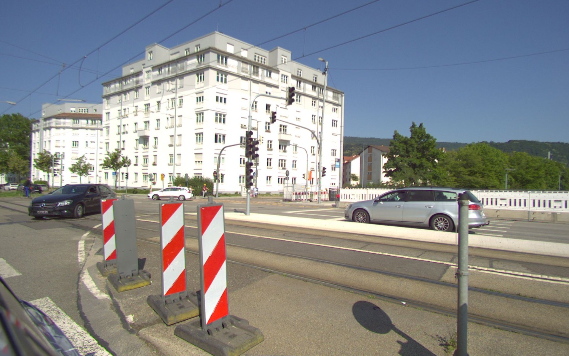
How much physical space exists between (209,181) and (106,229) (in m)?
31.0

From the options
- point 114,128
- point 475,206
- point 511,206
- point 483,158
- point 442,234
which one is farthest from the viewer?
point 114,128

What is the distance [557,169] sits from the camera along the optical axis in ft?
246

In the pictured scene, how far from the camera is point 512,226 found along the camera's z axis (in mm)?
12134

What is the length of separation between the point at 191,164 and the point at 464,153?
4222 cm

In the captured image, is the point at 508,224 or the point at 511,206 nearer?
the point at 508,224

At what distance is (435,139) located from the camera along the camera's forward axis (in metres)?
39.7

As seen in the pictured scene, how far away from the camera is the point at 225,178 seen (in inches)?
1673

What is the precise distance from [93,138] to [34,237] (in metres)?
76.2

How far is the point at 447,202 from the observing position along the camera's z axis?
30.7 ft

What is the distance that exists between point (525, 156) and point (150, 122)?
72.8 m

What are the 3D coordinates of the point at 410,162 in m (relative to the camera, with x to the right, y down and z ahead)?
(17.07, -1.85, 38.65)

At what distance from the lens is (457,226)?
911 cm

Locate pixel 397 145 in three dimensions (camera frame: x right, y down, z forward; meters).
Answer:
(16.13, -4.15, 40.47)

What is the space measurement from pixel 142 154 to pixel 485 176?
56025 millimetres

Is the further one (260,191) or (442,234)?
(260,191)

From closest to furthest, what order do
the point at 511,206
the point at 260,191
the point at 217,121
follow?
the point at 511,206, the point at 217,121, the point at 260,191

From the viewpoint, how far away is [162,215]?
532 inches

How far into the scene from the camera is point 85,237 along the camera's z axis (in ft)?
27.0

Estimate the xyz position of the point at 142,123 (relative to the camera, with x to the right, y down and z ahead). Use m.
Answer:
(-23.11, -8.76, 49.80)

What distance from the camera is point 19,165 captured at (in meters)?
60.9

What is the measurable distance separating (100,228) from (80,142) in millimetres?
77032
